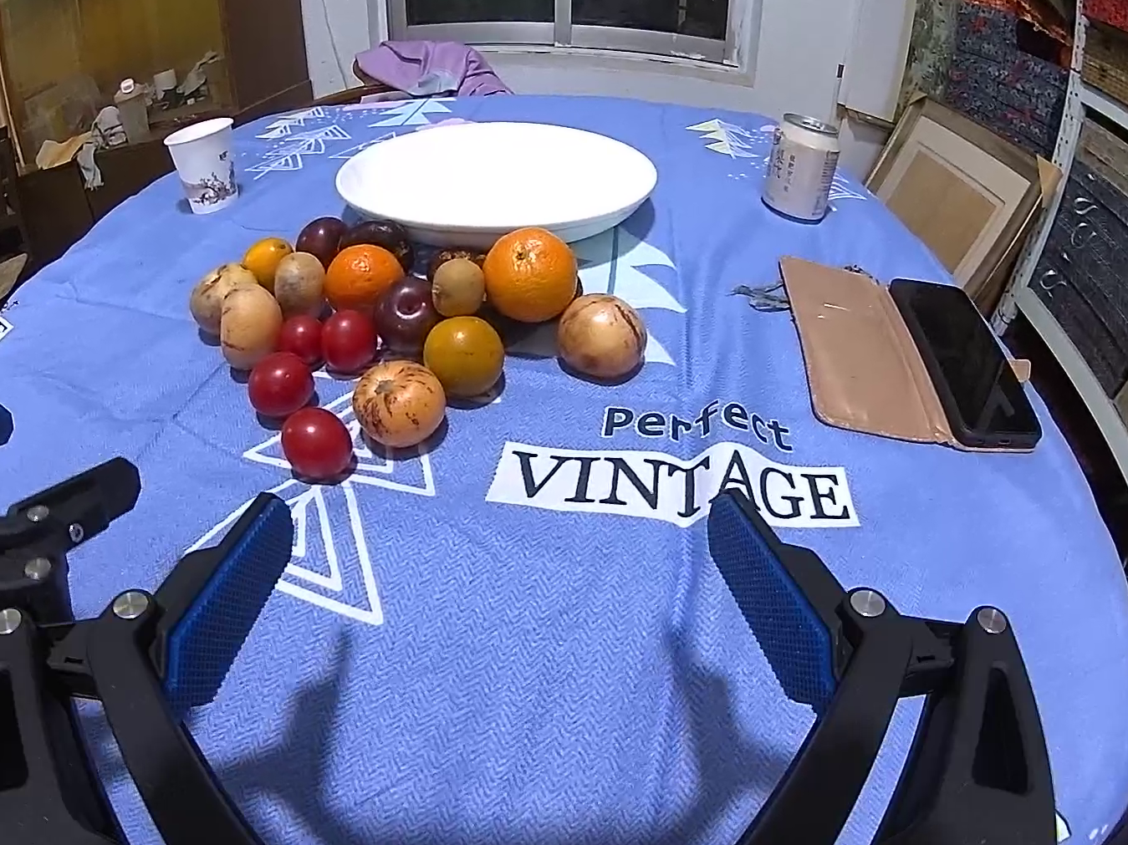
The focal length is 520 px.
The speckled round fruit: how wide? 3.8 cm
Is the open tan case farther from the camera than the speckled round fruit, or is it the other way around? the open tan case
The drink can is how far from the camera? 37.8 cm
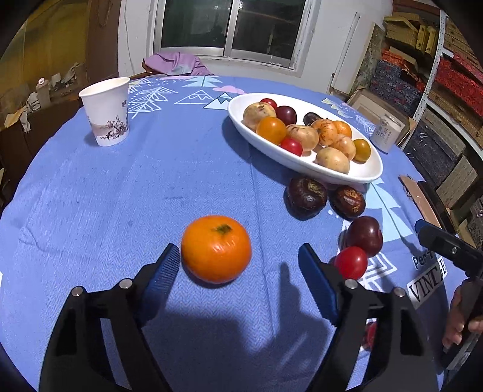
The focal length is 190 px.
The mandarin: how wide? 4.4 cm
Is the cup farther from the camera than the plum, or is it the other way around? the cup
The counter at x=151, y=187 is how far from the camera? 16.6 cm
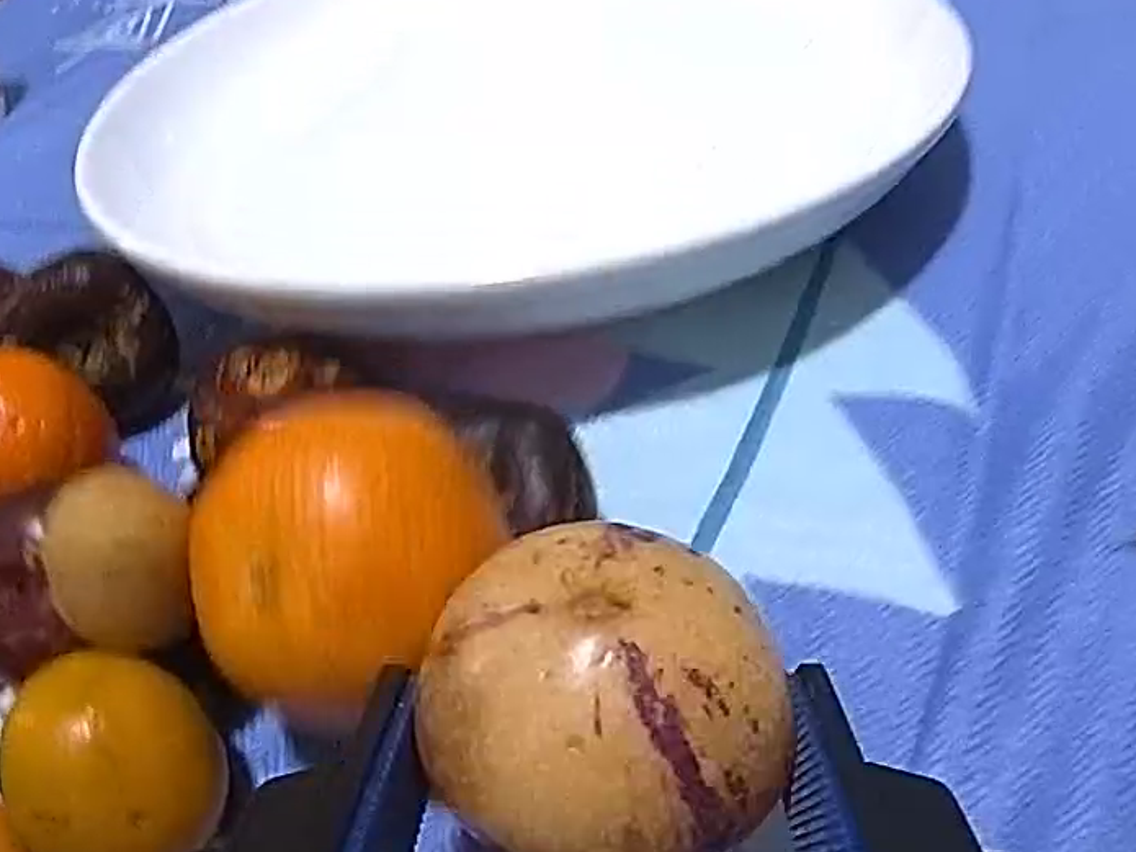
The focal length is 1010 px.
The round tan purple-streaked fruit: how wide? 4.1 cm
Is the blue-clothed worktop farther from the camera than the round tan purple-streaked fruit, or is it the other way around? the blue-clothed worktop
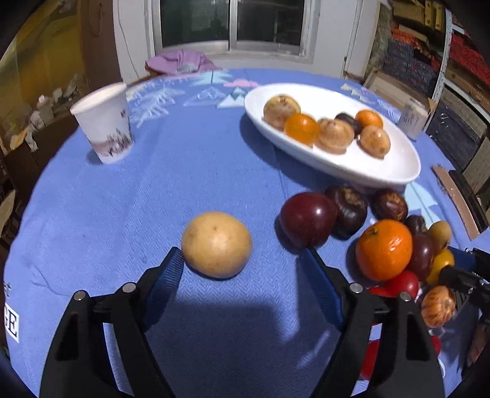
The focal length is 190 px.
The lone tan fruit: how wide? 4.3 cm
